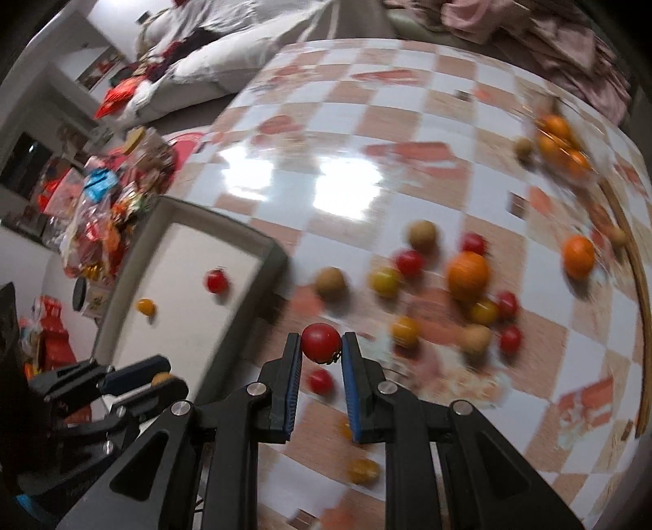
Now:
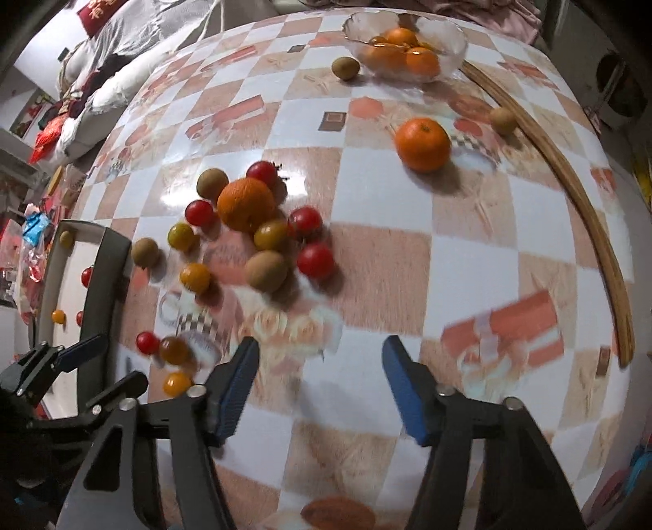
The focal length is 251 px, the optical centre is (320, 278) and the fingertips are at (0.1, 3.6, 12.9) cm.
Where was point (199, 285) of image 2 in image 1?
[413, 341]
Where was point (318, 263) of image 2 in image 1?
[515, 343]
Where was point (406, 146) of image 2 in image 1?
[573, 259]
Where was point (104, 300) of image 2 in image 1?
[248, 315]
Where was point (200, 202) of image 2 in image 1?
[415, 255]
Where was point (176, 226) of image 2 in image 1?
[386, 272]
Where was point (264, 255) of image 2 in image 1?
[483, 330]
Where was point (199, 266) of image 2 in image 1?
[411, 321]
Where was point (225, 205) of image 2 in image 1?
[465, 280]
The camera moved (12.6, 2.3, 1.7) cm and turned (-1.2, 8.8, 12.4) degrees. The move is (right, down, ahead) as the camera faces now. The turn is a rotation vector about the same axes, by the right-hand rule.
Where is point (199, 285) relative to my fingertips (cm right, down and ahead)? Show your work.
Same point in image 1: (413, 341)
Lens distortion: too large to triangulate
Depth ≈ 15.4 cm
Right of the camera ≈ -8.0 cm
Down from the camera ≈ 0.5 cm
Offset = (right, down, depth) - fingertips = (-8.0, 0.5, 15.4) - (0.1, 3.6, 12.9) = (-8.1, -3.1, 2.5) cm
If I closed now, would that point be between the fingertips? no
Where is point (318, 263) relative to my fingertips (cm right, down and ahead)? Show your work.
Same point in image 1: (515, 343)
Lens distortion: too large to triangulate
Depth ≈ 13.8 cm
Right of the camera = (x - centre x) × depth / focal length = (318 - 320) × 13.8 / 251 = -0.1 cm
Down from the camera = (y - centre y) × depth / focal length = (263 - 278) × 13.8 / 251 = -0.8 cm
Offset = (right, down, depth) - fingertips = (-0.1, -0.8, 13.8) - (0.1, 3.6, 12.9) = (-0.2, -4.4, 0.9) cm
If I closed now, would that point be between the fingertips? no
